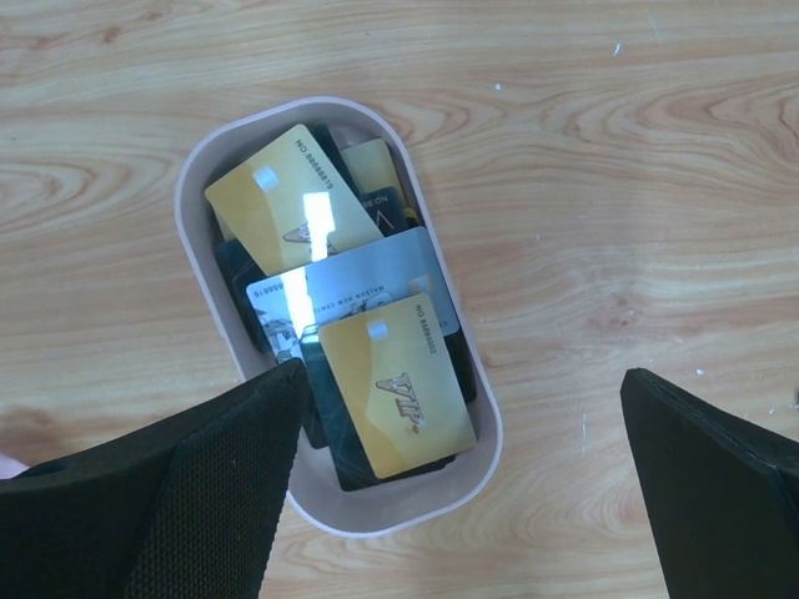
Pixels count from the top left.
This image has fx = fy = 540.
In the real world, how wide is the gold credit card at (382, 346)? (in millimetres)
53 mm
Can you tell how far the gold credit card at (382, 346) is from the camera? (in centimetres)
25.2 cm
